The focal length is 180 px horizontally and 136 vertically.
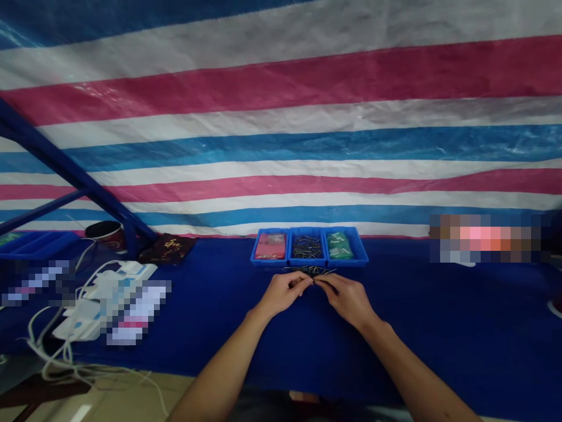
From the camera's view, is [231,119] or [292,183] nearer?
[231,119]

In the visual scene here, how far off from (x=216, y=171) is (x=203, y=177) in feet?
0.141

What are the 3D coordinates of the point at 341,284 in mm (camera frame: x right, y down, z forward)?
(114, 182, 345)

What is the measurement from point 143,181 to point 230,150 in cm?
25.8

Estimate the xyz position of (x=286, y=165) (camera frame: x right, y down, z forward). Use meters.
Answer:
(0.013, -0.143, 0.441)

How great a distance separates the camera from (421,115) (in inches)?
12.06

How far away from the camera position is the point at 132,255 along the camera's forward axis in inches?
23.51

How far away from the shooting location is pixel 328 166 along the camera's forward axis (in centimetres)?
41.8

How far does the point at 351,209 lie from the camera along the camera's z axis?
532 mm

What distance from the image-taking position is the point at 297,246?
1.783ft

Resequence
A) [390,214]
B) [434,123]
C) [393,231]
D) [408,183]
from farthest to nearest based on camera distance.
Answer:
[393,231]
[390,214]
[408,183]
[434,123]

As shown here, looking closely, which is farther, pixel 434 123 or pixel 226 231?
pixel 226 231

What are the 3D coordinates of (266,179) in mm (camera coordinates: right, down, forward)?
(-38, -111, 479)

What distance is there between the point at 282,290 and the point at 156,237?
0.519 metres

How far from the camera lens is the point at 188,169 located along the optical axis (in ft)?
1.501

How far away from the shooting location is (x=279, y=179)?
0.478 m

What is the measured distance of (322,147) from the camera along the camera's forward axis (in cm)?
38.5

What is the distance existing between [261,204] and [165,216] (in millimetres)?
313

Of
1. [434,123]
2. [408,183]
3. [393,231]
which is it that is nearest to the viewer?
[434,123]

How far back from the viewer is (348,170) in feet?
1.369

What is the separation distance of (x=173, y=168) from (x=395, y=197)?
57.5cm

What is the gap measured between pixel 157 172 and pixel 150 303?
42.5cm
